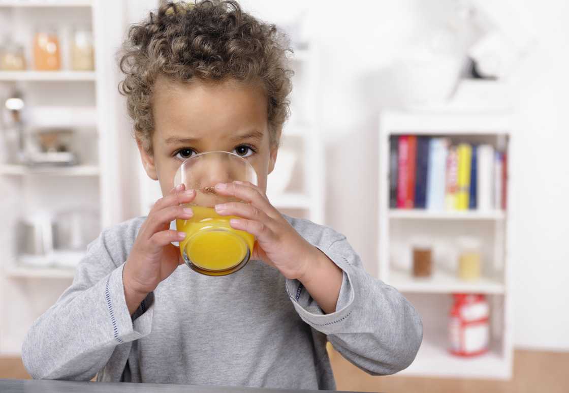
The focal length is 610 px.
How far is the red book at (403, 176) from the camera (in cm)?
243.4
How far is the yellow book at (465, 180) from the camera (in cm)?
241.2
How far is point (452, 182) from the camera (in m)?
2.414
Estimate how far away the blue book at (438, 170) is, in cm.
241.8
